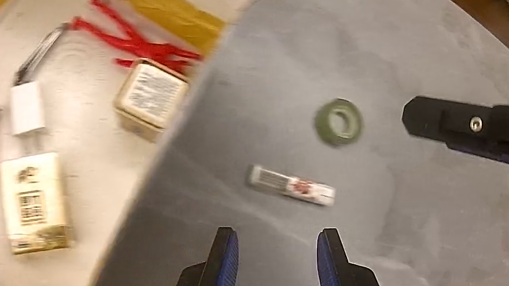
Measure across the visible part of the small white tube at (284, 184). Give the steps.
Real size ≈ 8.9 cm
Opposite edges: (248, 174), (334, 199)
Size in pixels = √((334 - 248)² + (199 - 174)²) = 90 px
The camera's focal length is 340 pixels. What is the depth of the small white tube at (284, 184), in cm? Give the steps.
Depth = focal length × real size / size in pixels = 340 × 8.9 / 90 = 33.6 cm
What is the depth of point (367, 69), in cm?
38.4
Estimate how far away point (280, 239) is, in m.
0.31
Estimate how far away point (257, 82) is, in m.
0.33
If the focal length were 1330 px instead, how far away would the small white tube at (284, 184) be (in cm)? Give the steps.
Depth = focal length × real size / size in pixels = 1330 × 8.9 / 90 = 131.5 cm
